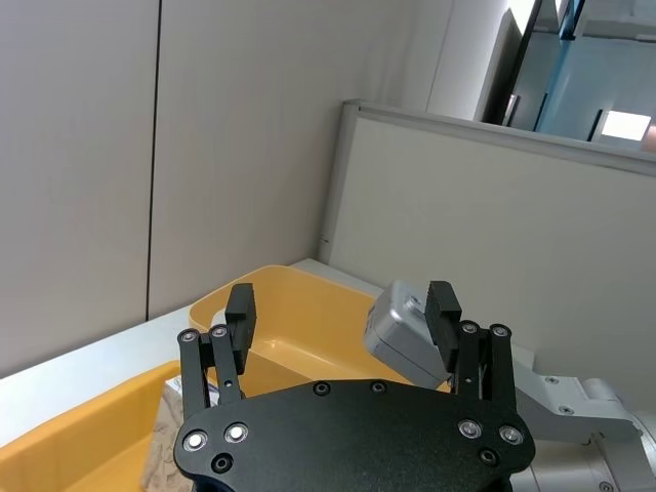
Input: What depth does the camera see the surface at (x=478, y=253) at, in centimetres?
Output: ~73.1 centimetres
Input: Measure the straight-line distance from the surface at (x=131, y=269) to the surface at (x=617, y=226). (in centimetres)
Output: ~71.1 centimetres
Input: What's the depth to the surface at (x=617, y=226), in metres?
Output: ~0.606 metres
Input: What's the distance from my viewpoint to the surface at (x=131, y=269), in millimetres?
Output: ~544 millimetres
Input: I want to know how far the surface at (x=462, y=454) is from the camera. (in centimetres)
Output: ~10.4 centimetres
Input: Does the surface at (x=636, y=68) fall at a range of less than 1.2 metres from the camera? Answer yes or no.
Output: no
